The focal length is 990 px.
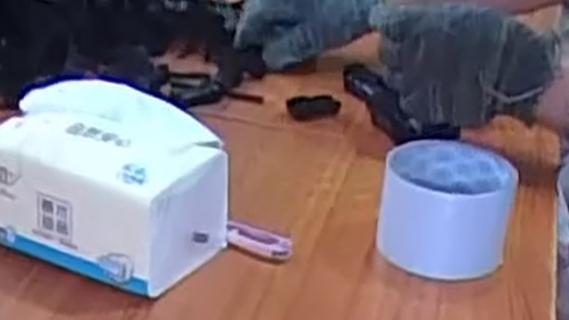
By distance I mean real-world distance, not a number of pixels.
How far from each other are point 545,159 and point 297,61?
26.4 centimetres

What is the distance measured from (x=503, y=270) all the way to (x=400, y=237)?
0.07 meters

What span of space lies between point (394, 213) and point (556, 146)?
0.23 m

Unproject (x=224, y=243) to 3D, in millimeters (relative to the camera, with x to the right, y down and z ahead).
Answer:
(-38, 53, 626)

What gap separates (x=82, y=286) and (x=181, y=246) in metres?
0.06

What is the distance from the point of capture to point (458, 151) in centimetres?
67.1

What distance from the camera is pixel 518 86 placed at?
73.5cm

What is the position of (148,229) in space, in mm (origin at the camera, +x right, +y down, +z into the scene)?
(-75, 38, 546)

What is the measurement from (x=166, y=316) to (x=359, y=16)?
459 millimetres

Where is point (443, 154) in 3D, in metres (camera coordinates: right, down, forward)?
(0.108, -0.004, 0.667)

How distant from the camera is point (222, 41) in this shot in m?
1.00

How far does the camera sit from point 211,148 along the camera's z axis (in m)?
0.61

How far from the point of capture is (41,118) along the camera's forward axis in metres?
0.60

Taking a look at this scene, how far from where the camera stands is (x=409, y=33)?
0.77 meters

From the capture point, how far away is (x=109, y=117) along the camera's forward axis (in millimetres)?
600

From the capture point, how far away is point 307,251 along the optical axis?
64.5cm

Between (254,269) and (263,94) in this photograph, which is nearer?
(254,269)

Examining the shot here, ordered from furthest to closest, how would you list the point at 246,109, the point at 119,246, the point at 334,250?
the point at 246,109 > the point at 334,250 > the point at 119,246

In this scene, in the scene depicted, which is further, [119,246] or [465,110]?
[465,110]

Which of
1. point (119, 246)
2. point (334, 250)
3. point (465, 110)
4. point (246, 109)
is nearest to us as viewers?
point (119, 246)

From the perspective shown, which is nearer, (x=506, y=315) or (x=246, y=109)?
(x=506, y=315)

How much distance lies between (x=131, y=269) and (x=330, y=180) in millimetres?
215

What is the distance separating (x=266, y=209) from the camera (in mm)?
708
